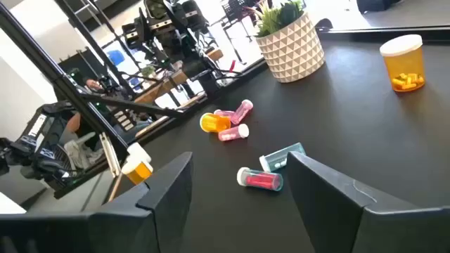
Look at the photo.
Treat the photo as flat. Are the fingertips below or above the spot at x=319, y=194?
Above.
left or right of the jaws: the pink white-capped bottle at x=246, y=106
Right.
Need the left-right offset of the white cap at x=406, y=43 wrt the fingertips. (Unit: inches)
9.2 inches to the right.
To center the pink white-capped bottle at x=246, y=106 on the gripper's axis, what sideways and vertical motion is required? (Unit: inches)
1.6 inches to the right, 3.5 inches down.
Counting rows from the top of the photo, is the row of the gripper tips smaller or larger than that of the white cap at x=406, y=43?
Larger.
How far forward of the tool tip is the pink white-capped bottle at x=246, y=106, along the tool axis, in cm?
About 42.7 centimeters.
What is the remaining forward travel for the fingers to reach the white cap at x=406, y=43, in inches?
About 9.0 inches.
